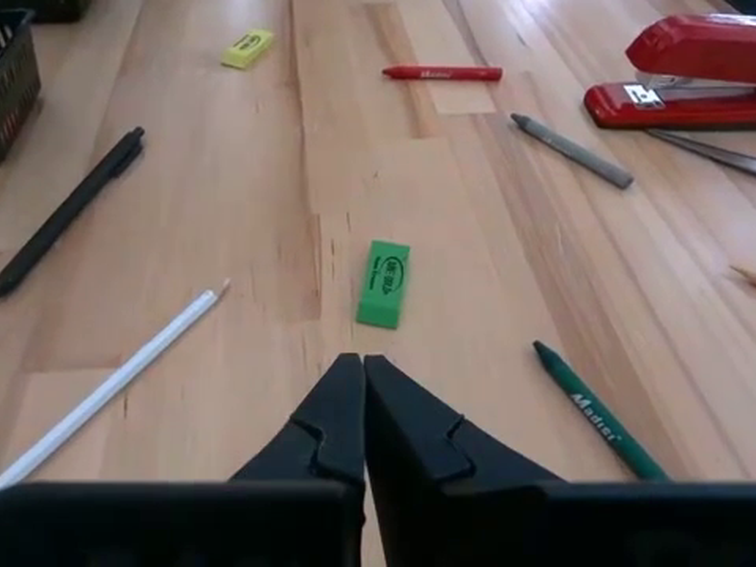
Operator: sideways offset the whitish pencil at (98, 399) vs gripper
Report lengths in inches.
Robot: Maybe 4.1 inches left.
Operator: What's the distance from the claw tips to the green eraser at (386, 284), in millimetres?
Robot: Approximately 145 millimetres.
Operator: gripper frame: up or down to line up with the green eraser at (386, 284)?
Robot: In the gripper's frame, pointing straight at the green eraser at (386, 284) requires the gripper to move down.
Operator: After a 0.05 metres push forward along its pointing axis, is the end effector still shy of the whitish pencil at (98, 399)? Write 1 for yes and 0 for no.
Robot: 1
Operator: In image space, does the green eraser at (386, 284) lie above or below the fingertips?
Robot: In the image, the green eraser at (386, 284) is above the fingertips.
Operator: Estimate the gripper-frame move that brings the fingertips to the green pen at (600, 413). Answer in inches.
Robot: In the end effector's own frame, reaching the green pen at (600, 413) takes a move of 4.2 inches right, 2.6 inches down and 3.2 inches forward.
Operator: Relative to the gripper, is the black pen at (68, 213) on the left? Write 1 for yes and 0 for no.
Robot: 1
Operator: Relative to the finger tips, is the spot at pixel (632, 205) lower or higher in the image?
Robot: The spot at pixel (632, 205) is higher in the image.
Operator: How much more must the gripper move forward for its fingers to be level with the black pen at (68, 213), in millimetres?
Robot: Roughly 185 millimetres.
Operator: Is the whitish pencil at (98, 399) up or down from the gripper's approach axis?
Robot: To aim directly at the whitish pencil at (98, 399), the end effector must shift, in its own frame, down.
